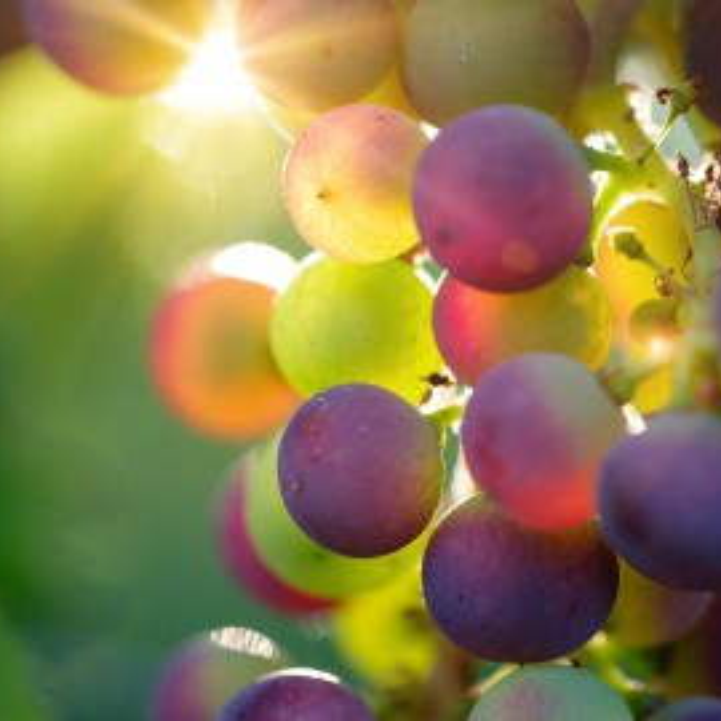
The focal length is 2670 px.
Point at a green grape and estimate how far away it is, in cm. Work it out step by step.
Position in the image: (303, 548)
Endpoints: (249, 498), (380, 586)
Apparent size = √((380 − 249)² + (586 − 498)²) = 158 px
True size ≈ 1.4 cm
Depth = focal length × true size / apparent size = 2670 × 1.4 / 158 = 23.7 cm
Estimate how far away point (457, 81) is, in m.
0.213
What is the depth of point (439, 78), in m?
0.214
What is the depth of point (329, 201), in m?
0.212
